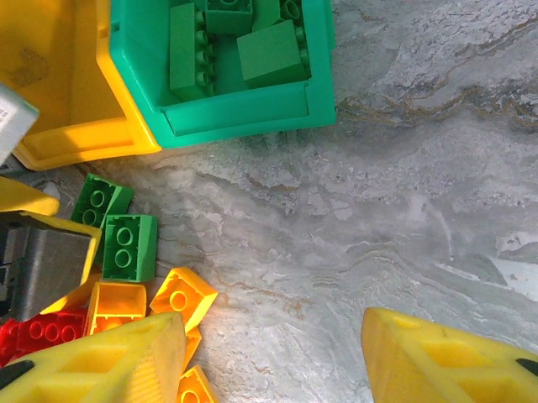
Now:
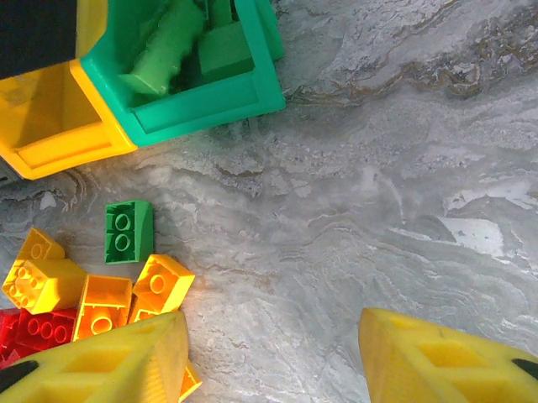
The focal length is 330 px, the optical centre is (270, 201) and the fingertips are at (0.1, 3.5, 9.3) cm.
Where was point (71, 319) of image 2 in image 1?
[79, 317]
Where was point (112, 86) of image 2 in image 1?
[142, 81]
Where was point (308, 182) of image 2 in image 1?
[349, 204]
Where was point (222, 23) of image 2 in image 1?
[268, 22]
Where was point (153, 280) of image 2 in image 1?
[173, 295]
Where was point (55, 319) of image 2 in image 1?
[61, 319]
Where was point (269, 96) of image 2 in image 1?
[321, 110]
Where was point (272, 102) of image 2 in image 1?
[324, 117]
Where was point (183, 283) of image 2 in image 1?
[207, 302]
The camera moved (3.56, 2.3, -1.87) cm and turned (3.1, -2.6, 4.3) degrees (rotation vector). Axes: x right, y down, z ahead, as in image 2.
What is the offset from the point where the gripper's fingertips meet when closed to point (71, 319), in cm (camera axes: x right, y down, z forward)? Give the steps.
In image 1: (79, 317)
Lens distortion: small
Without the rotation = (79, 317) rotated by (-3.1, 2.6, -4.3) degrees = (104, 348)
Shift in x = 104 - 71 = 33 px
Pixels from centre = 104 - 270 = -166 px
Depth = (focal length · move right - pixels from centre · move ahead) / shift = (330 · 3.56 - (-166) · (-1.87)) / 33 = (1174.8 - 310.42) / 33 = 864.38 / 33 = 26.2 cm
Right of the camera ≈ -16.1 cm
Down from the camera ≈ 9.5 cm
Offset = (right, down, depth) - fingertips = (-16.1, 9.5, 26.2) - (0.1, 3.5, 9.3) = (-16.2, 6.0, 16.9) cm
Between the fingers? no
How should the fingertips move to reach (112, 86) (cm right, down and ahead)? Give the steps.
In image 1: (142, 81)
Lens distortion: small
Without the rotation = (142, 81) rotated by (-3.1, 2.6, -4.3) degrees = (153, 112)
Shift in x = 153 - 112 = 41 px
Pixels from centre = 153 - 270 = -117 px
Depth = (focal length · move right - pixels from centre · move ahead) / shift = (330 · 3.56 - (-117) · (-1.87)) / 41 = (1174.8 - 218.79) / 41 = 956.01 / 41 = 23.3 cm
Right of the camera ≈ -11.2 cm
Down from the camera ≈ -8.3 cm
Offset = (right, down, depth) - fingertips = (-11.2, -8.3, 23.3) - (0.1, 3.5, 9.3) = (-11.3, -11.8, 14.0) cm
Between the fingers? no
